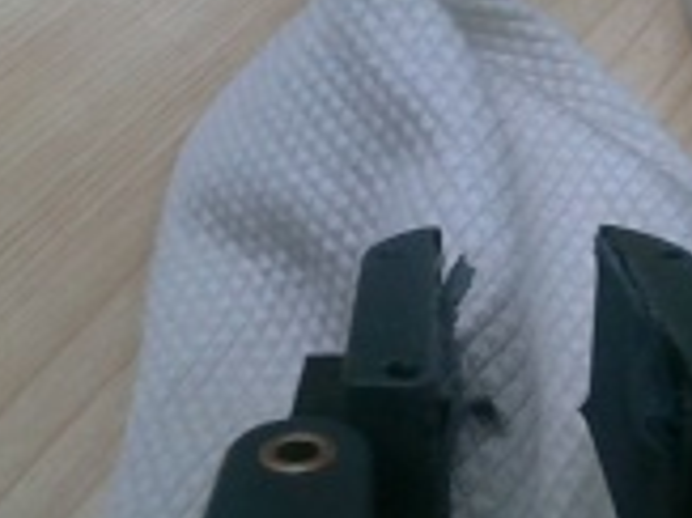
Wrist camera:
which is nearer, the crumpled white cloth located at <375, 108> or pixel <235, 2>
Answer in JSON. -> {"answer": "crumpled white cloth located at <375, 108>"}
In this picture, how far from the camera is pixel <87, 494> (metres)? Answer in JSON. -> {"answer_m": 0.146}
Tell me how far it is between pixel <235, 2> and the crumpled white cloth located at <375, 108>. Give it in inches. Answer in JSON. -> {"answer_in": 3.0}
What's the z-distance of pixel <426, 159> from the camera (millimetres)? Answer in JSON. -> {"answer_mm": 122}
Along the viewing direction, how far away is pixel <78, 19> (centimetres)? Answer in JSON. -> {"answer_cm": 19.4}
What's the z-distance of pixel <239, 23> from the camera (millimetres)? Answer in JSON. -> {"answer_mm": 189}
